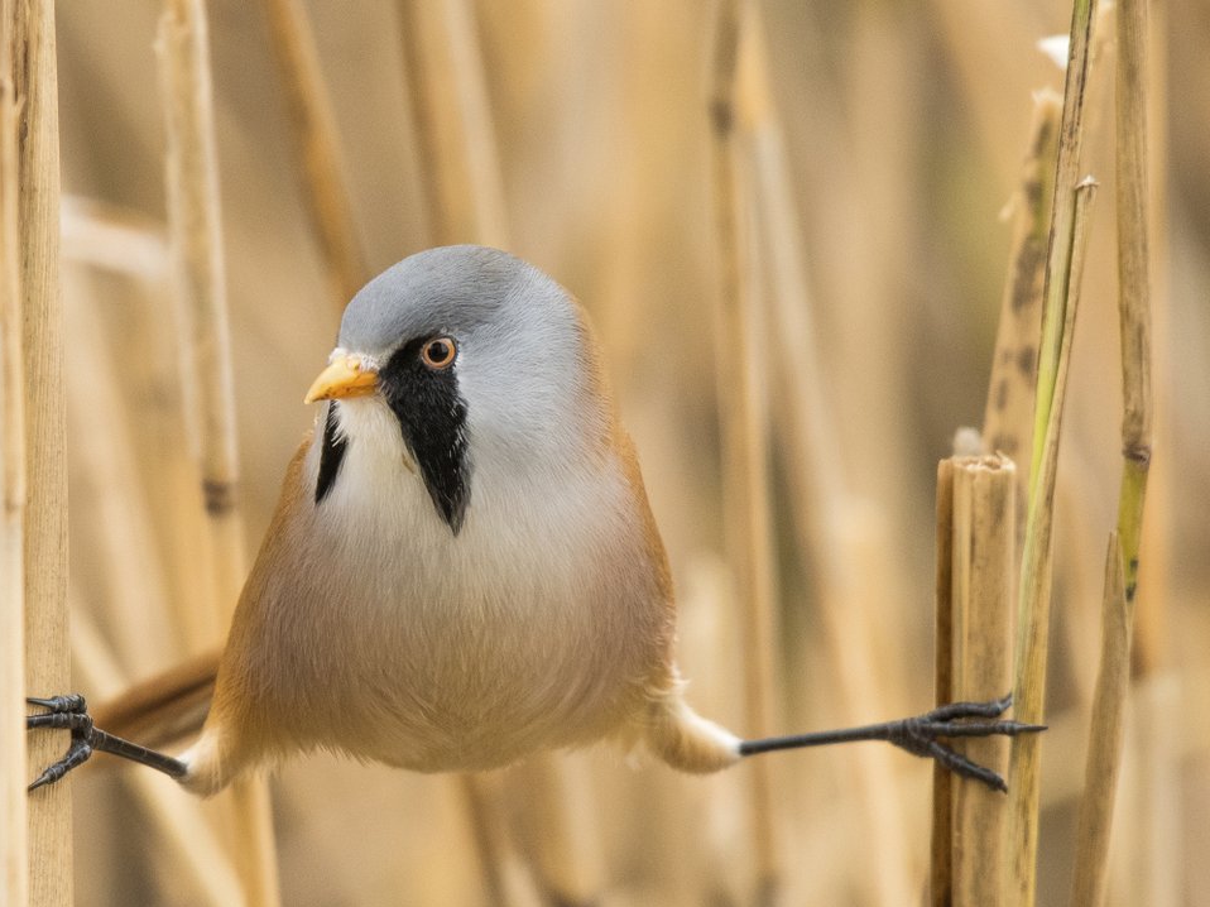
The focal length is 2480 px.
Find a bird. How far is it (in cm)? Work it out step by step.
Position in the image: (459, 565)
Edges: (34, 701), (1004, 701)
Size in the image = 1004 - 34 = 970 px
Physical size: about 11.8 cm
Depth = focal length * physical size / size in the image = 2480 * 11.8 / 970 = 30.2 cm
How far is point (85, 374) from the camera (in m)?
0.391
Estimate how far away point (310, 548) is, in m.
0.304
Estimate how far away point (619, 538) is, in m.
0.311
